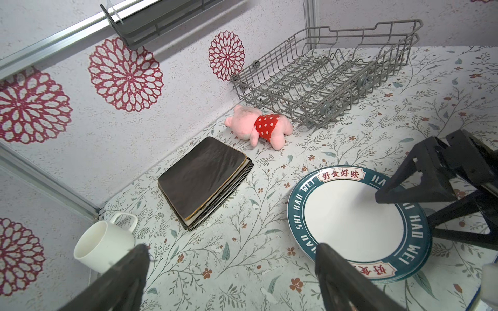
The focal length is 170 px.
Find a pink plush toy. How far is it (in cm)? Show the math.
Position in the image: (251, 124)
Edges: (253, 146), (262, 113)
Size in pixels = sqrt((262 - 253)^2 + (146 - 113)^2) = 34 px
Actual size: about 9.6 cm
Distance from the camera = focal length * actual size / size in pixels = 170 * 9.6 / 34 = 48.0 cm
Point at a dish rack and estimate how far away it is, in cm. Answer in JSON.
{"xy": [308, 85], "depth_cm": 64.2}
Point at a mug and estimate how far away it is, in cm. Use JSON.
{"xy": [106, 242], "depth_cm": 38.2}
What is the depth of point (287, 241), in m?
0.321
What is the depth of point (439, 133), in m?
0.350
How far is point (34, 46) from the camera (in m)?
0.426
